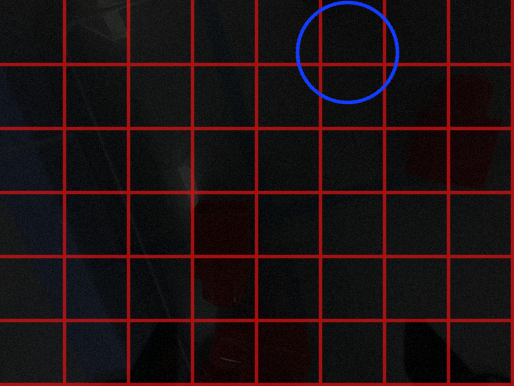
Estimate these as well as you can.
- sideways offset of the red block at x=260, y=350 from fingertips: 12 millimeters left.
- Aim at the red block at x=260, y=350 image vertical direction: Down.
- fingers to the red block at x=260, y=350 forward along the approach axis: 47 millimeters.
